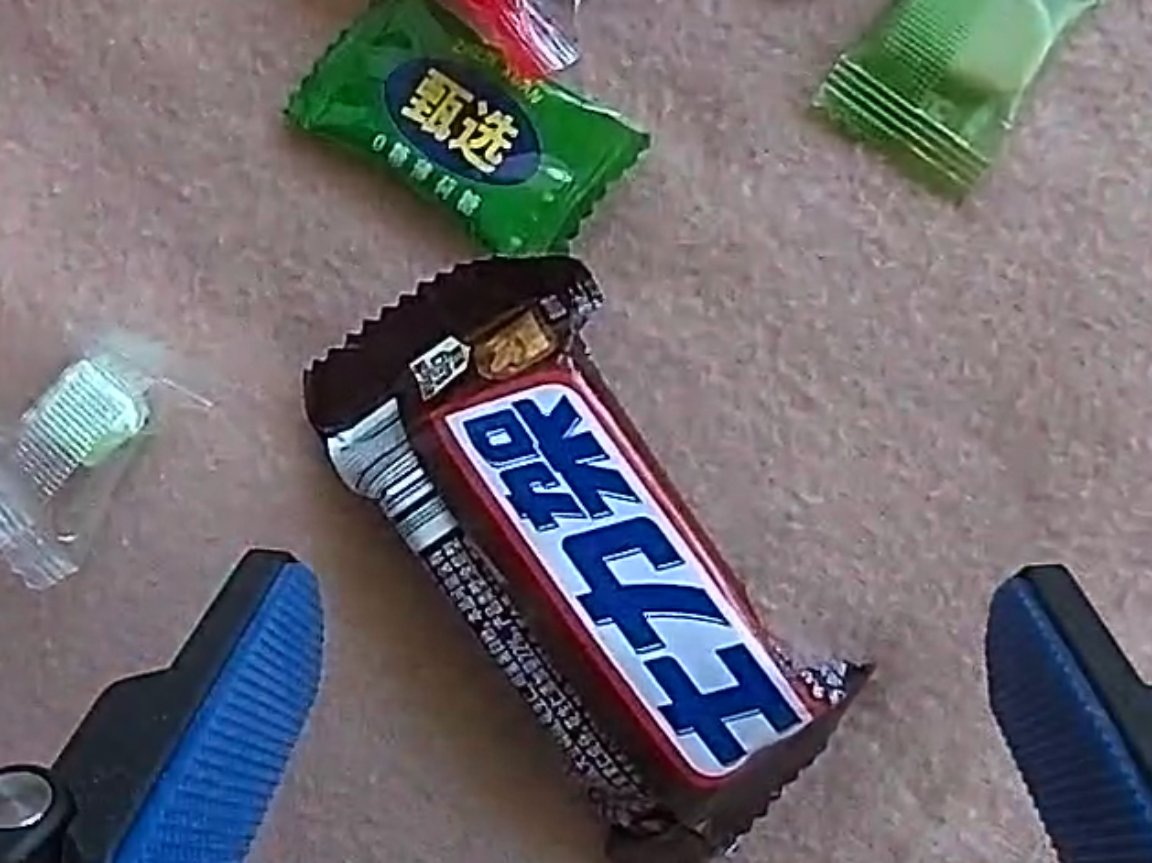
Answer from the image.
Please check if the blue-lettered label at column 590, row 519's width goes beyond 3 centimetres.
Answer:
no
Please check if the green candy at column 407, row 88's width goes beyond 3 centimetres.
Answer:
no
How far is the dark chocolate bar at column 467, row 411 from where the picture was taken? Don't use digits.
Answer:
thirteen centimetres
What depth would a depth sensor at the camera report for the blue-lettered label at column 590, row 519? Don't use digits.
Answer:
thirteen centimetres
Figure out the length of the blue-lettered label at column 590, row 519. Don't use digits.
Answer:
five centimetres
